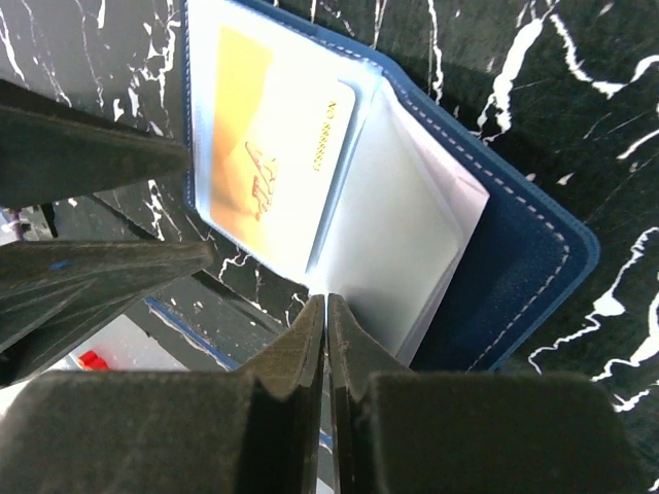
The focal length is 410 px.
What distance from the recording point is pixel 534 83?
0.318 feet

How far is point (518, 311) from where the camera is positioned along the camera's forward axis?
0.124 m

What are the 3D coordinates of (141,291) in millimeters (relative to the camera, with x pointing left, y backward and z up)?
(68, -146, -15)

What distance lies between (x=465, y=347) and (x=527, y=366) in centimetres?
2.2

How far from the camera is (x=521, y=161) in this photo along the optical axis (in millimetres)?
107

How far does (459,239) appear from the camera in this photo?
119 millimetres

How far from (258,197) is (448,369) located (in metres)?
0.099

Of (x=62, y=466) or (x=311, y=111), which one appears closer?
(x=62, y=466)

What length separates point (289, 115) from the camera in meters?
0.131

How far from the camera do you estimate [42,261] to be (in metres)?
0.109

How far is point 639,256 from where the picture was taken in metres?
0.102

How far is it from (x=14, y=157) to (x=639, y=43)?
176mm

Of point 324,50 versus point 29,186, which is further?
point 29,186

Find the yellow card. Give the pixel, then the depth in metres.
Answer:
[272,165], 0.146 metres

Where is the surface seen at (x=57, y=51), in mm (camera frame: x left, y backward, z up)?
(148, -216, 108)

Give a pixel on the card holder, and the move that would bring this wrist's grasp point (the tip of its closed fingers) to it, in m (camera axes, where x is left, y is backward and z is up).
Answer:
[515, 268], offset (-0.056, 0.031, 0.015)

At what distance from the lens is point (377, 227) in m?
0.135

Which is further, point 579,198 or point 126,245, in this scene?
point 126,245

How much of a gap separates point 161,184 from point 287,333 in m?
0.155
